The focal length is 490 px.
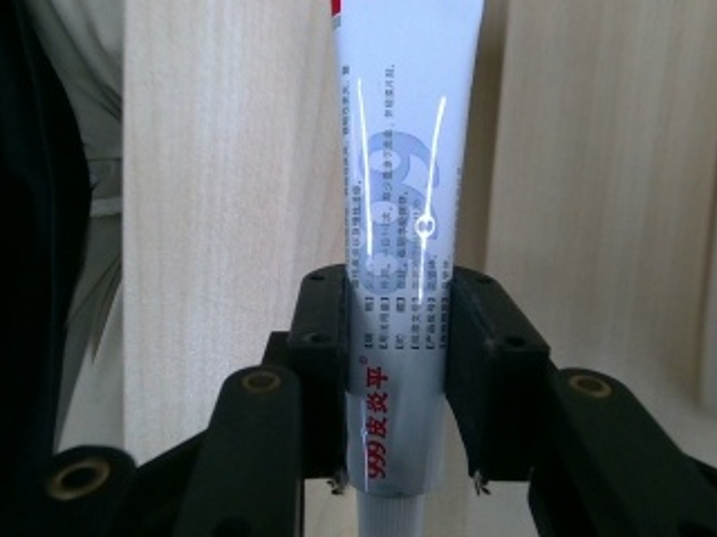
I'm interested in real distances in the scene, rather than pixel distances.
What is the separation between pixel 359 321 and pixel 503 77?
0.274ft

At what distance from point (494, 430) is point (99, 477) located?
55 mm

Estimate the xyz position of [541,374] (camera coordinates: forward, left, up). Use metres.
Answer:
(0.073, -0.027, -0.016)

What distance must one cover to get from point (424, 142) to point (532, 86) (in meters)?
0.065

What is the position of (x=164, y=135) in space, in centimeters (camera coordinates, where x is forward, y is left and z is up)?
(13.9, 5.6, 3.9)

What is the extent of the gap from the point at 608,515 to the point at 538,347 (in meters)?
0.026

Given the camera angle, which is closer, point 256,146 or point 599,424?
point 599,424

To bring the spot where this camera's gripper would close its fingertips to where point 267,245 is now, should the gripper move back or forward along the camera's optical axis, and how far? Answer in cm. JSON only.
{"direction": "forward", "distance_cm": 2.8}

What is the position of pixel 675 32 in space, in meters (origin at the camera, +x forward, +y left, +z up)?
(0.129, -0.083, 0.062)

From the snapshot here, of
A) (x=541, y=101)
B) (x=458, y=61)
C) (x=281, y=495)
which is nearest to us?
(x=281, y=495)

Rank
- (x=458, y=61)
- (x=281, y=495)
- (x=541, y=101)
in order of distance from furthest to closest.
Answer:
(x=541, y=101) > (x=458, y=61) > (x=281, y=495)

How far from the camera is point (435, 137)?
0.085 meters

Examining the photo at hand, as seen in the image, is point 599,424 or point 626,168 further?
point 626,168

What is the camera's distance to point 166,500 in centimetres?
6.2

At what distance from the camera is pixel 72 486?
56 millimetres

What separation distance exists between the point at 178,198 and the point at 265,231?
0.028 m

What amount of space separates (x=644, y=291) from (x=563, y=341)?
0.084ft

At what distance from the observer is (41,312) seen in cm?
21.2

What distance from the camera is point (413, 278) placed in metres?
0.089

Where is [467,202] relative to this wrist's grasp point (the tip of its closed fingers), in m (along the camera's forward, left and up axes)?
(0.024, -0.024, 0.025)

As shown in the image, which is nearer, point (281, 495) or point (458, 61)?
point (281, 495)

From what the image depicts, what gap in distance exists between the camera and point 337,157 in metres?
0.137

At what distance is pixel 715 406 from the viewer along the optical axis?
0.134 metres

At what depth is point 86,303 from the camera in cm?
23.9

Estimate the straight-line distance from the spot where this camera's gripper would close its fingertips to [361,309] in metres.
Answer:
0.022

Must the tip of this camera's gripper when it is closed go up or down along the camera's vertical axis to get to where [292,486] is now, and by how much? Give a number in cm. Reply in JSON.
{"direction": "down", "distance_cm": 1.7}

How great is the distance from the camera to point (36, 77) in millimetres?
205
